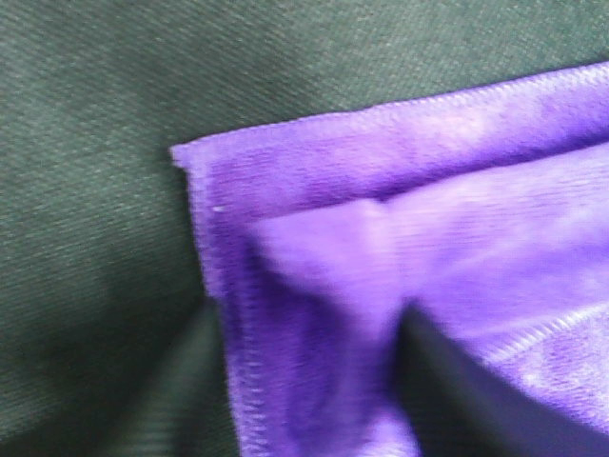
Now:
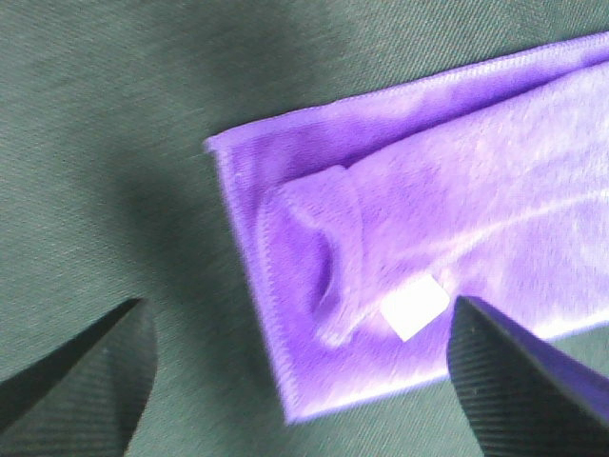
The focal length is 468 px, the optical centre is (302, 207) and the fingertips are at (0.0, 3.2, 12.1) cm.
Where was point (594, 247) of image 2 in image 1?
out of view
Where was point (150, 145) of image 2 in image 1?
[78, 154]
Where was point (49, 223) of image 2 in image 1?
out of view
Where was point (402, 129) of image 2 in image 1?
[470, 155]
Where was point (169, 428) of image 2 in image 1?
out of view
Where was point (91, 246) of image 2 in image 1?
out of view
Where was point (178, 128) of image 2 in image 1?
[124, 130]
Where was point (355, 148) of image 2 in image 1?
[400, 179]
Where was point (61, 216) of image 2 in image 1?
out of view
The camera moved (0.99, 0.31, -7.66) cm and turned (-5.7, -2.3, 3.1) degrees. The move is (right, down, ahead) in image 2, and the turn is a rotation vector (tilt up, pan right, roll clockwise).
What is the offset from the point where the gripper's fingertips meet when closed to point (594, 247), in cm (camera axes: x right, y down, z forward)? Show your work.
Same point in image 1: out of view, so can't triangulate
Depth by eye ≈ 23.7 cm
Right of the camera ≈ 14.6 cm
Down from the camera ≈ 2.0 cm
Offset = (right, down, depth) - fingertips = (14.6, 2.0, 23.7) - (0.0, 3.2, 12.1) = (14.6, -1.2, 11.6) cm
Would closing now pinch that exact spot? no
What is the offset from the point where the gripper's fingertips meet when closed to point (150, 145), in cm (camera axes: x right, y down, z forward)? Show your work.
Same point in image 1: (78, 154)
Lens distortion: small
Without the rotation = (78, 154) rotated by (5.7, 2.3, -3.1) degrees = (94, 119)
Shift in x = 94 - 150 = -56 px
Pixels from centre = 94 - 302 = -208 px
Depth = (focal length × move right - pixels from centre × move ahead) / shift = (468 × 0.99 - (-208) × (-7.66)) / (-56) = (463.32 - 1593.28) / (-56) = -1129.96 / (-56) = 20.2 cm
Right of the camera = (x - centre x) × depth / focal length = (150 - 302) × 20.2 / 468 = -6.6 cm
Down from the camera = (y - centre y) × depth / focal length = (145 - 207) × 20.2 / 468 = -2.7 cm
Offset = (right, down, depth) - fingertips = (-6.6, -2.7, 20.2) - (0.0, 3.2, 12.1) = (-6.6, -5.9, 8.1) cm
Would closing now pinch that exact spot? no
